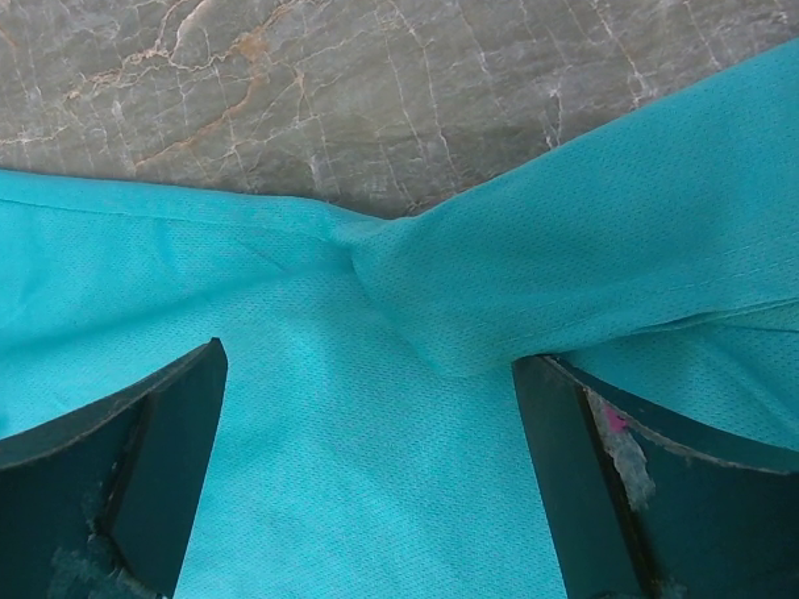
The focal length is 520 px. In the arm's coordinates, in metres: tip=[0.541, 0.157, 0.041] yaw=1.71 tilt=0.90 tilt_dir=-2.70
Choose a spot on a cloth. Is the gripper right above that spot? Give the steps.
Cloth: at (636, 253)
Where the gripper would land: (393, 345)
Error right in the picture ≈ 0.073 m
Error up in the picture ≈ 0.029 m
Picture right, in the arm's axes = (cos(yaw), sin(yaw)) = (cos(1.71), sin(1.71)) = (-0.139, 0.990)
Picture up, in the arm's axes = (-sin(yaw), cos(yaw)) = (-0.990, -0.139)
Move = error right × picture right + error up × picture up = 0.073 × (-0.139, 0.990) + 0.029 × (-0.990, -0.139) = (-0.039, 0.068) m
Target = tip + move = (0.541, 0.157) + (-0.039, 0.068) = (0.502, 0.225) m
Distance to move = √((-0.039)² + 0.068²) = 0.078 m
Lined up (within 0.02 m)? 0.078 ≥ 0.02, so no
